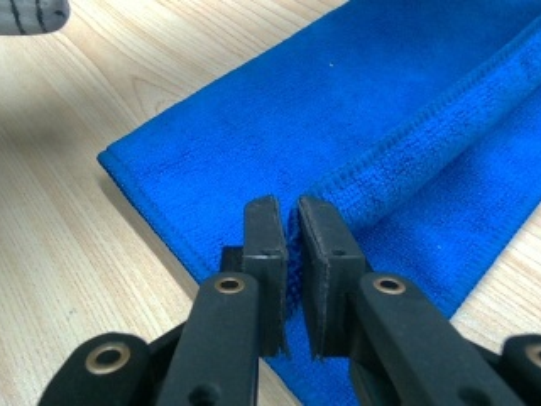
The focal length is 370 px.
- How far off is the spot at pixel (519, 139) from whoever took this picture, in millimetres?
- Roughly 175 mm.
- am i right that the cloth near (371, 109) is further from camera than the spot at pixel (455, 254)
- Yes.
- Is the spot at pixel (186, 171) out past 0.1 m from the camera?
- Yes.
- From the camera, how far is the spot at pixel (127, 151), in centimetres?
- Roughly 17.0 cm.
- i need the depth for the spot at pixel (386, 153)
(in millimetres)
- Roughly 137 mm.
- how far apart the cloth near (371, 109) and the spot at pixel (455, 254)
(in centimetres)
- Roughly 8.6 cm.
